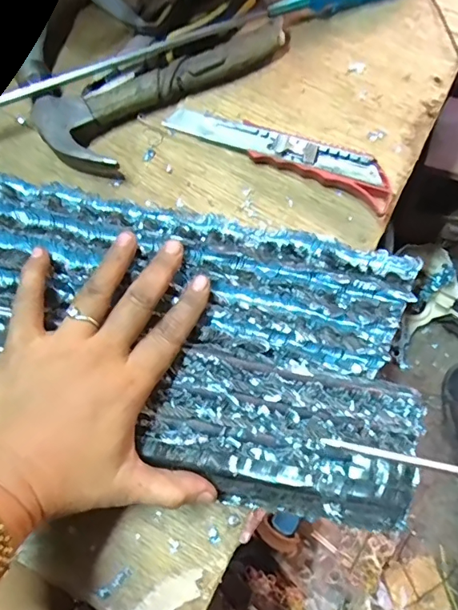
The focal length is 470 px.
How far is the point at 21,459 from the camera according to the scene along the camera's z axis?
22.5cm

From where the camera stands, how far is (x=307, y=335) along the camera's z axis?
29.5 cm

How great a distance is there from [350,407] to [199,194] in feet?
0.606

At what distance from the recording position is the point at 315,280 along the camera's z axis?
298 mm

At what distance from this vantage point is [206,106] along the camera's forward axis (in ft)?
1.203

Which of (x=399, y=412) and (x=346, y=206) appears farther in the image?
(x=346, y=206)

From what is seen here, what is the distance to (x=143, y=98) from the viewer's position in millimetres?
350

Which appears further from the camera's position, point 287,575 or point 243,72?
point 287,575

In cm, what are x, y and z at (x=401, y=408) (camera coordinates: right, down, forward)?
(11.0, 6.6, 30.2)

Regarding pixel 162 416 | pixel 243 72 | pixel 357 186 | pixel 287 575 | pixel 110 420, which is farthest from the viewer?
pixel 287 575

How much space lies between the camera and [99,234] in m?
0.300

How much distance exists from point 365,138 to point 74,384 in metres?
0.278

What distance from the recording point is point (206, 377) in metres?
0.284

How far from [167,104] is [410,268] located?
21.9cm

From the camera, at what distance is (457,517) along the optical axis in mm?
602

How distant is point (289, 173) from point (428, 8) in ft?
0.638

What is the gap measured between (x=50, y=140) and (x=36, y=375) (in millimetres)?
184

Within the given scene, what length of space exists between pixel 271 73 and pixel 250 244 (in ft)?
0.531

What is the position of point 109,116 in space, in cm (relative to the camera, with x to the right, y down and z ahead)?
(-8.9, -14.0, 34.9)

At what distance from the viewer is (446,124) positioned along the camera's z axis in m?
0.529

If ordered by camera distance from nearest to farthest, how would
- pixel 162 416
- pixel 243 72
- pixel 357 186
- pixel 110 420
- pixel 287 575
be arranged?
pixel 110 420, pixel 162 416, pixel 357 186, pixel 243 72, pixel 287 575

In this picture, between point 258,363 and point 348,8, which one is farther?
point 348,8

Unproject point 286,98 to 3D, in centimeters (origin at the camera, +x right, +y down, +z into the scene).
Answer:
(4.5, -16.2, 37.1)
